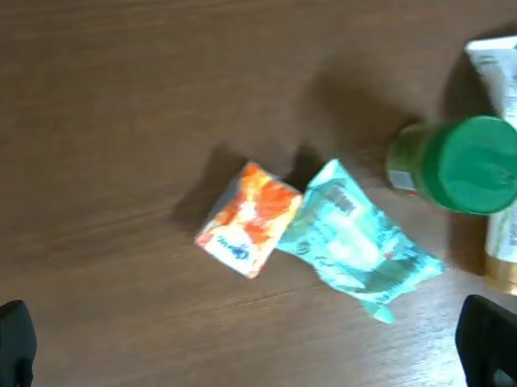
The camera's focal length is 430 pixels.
Taking the orange pack as the fixed target, in which direction, right or left, must the barcode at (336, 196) travel within the frame?
Left
Which way sideways should the green round lid move so that it sits halfway across the photo horizontally?
Left
